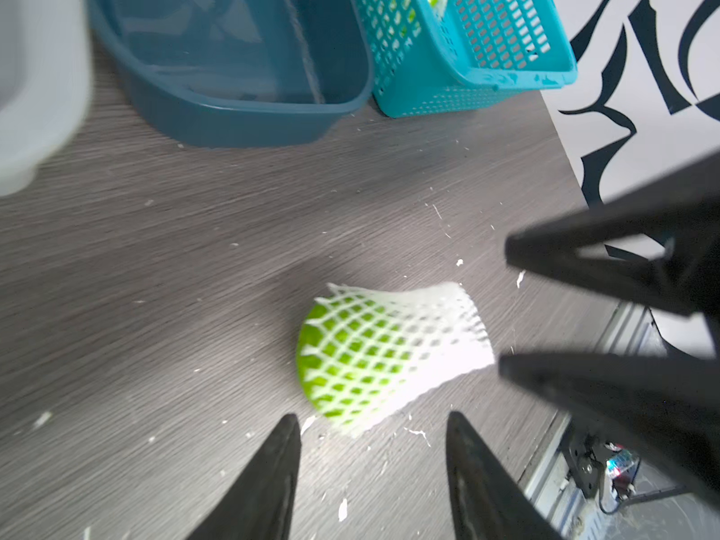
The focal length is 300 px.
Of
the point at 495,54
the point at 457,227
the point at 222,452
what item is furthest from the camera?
the point at 495,54

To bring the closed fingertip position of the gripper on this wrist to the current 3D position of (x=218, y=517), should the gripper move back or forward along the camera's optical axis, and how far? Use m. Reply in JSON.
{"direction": "back", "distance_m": 0.036}

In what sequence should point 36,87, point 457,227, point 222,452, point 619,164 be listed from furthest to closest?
point 619,164 > point 457,227 > point 222,452 > point 36,87

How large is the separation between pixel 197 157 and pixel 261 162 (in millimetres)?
42

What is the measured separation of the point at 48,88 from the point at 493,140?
1.444 feet

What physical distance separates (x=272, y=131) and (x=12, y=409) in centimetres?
18.4

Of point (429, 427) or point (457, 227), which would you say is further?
point (457, 227)

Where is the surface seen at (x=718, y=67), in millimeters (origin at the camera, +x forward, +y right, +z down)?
(406, 511, -270)

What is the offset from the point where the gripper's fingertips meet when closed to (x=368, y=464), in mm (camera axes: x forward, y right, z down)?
(132, 4, 88)

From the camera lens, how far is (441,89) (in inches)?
9.60

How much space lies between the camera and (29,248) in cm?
15.6

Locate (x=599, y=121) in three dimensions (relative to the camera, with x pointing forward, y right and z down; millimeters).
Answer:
(524, 431, -250)

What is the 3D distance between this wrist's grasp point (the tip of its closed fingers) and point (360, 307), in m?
0.082

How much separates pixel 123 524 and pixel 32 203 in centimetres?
15.9

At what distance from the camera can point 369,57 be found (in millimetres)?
211

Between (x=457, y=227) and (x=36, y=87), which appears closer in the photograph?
(x=36, y=87)

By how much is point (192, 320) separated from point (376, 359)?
0.115m

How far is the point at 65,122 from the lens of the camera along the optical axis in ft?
0.297

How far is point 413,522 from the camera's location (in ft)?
0.785

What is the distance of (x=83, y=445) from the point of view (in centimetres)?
15.5

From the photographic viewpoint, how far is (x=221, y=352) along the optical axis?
0.631 ft

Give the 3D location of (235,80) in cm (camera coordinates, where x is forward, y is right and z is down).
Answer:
(22.4, -9.3, -13.4)

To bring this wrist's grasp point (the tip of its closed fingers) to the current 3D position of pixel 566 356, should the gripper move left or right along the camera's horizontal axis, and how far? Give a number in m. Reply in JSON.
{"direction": "right", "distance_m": 0.052}

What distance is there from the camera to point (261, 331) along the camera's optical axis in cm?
20.6

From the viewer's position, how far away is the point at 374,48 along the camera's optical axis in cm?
25.6

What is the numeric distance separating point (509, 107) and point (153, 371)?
0.527m
